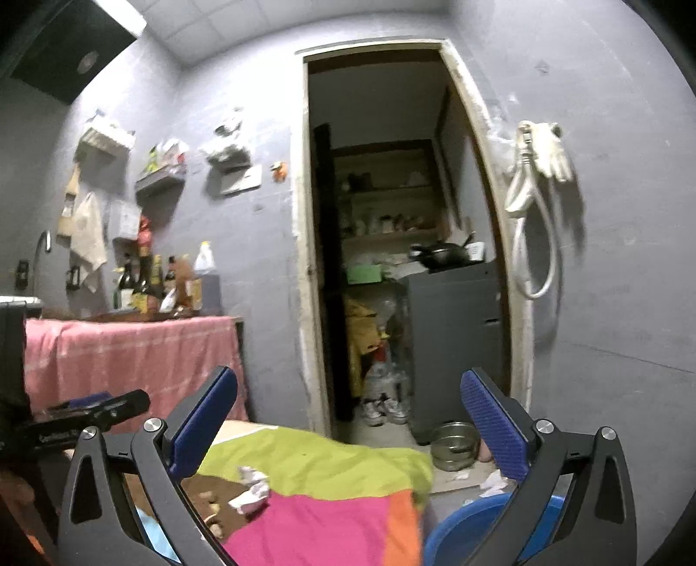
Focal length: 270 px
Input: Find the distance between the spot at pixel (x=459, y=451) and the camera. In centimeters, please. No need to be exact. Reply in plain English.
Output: The camera sees the spot at pixel (x=459, y=451) at a depth of 86 centimeters.
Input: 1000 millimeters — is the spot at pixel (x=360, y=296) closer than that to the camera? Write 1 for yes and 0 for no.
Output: 0
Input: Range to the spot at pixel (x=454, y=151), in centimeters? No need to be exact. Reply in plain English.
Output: Seen from the camera, the spot at pixel (x=454, y=151) lies at a depth of 158 centimeters.
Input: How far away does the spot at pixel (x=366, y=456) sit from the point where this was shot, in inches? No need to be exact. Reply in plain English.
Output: The z-distance from the camera to the spot at pixel (x=366, y=456) is 14 inches.
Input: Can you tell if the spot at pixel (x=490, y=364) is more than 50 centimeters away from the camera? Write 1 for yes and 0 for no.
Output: 1
